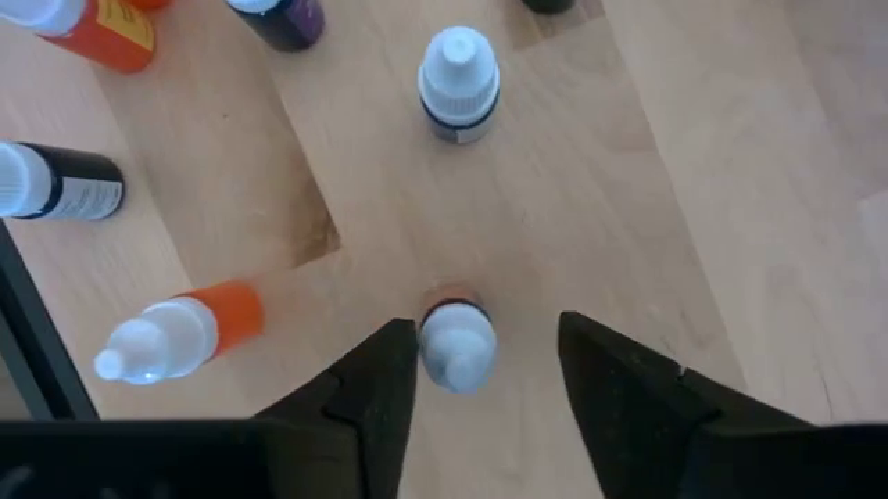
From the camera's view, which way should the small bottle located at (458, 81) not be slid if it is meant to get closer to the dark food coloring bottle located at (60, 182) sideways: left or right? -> Right.
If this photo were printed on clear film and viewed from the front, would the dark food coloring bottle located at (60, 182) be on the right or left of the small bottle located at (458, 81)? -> Left.
